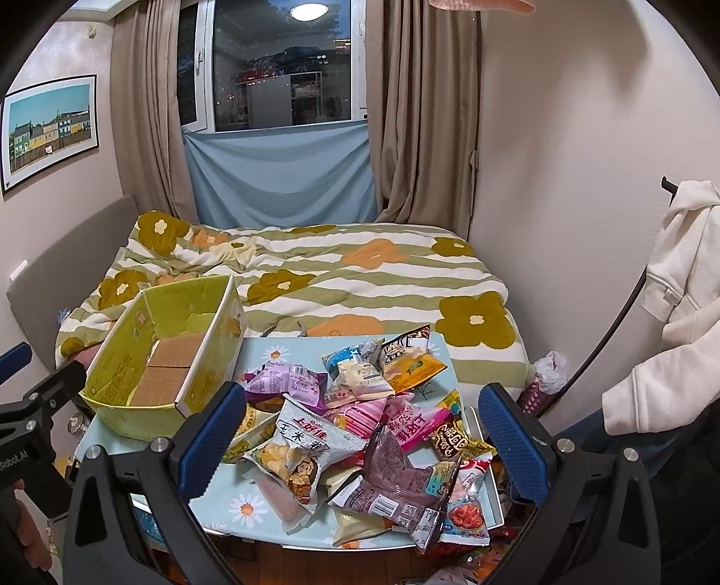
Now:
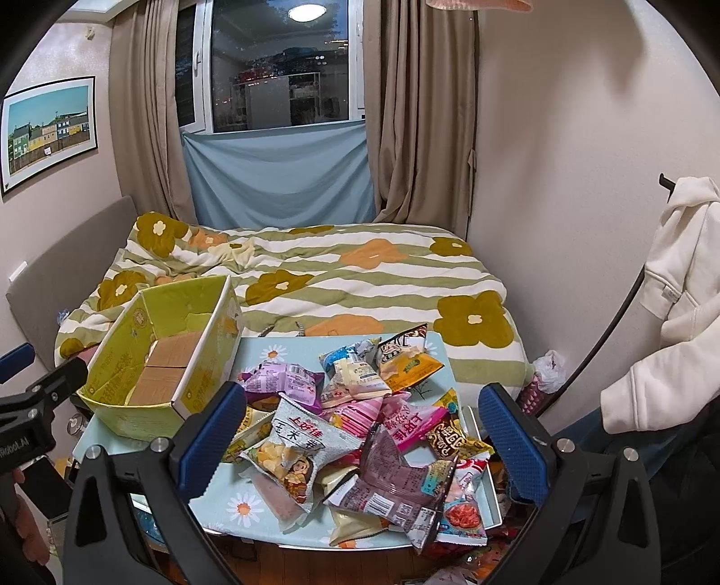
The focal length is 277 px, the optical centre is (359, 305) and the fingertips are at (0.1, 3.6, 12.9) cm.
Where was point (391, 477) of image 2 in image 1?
[395, 478]
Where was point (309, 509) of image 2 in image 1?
[313, 510]
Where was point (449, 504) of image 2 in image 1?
[453, 505]
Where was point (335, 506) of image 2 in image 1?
[339, 507]
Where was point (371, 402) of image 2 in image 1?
[375, 403]
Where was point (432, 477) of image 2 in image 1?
[436, 478]
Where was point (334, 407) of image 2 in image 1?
[337, 408]
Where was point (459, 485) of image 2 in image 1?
[462, 486]
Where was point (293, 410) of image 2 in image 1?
[297, 411]
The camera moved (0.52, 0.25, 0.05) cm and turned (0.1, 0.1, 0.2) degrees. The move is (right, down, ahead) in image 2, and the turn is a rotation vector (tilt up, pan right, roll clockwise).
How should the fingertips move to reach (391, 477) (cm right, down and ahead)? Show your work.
Same point in image 1: (395, 478)
Lens distortion: too large to triangulate
Depth ~ 22.7 cm
Right of the camera ~ 3.0 cm
Down from the camera ~ 16.4 cm
Offset = (right, down, depth) - fingertips = (3.0, 16.4, 22.7) - (0.1, 3.6, 12.9) = (2.9, 12.8, 9.8) cm
Between the fingers? no
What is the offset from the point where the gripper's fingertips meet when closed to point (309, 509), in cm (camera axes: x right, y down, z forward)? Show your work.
Same point in image 1: (313, 510)
Lens distortion: too large to triangulate
Depth ~ 25.5 cm
Right of the camera ~ -5.8 cm
Down from the camera ~ 23.8 cm
Offset = (right, down, depth) - fingertips = (-5.8, 23.8, 25.5) - (0.1, 3.6, 12.9) = (-5.9, 20.2, 12.6) cm
Between the fingers? no
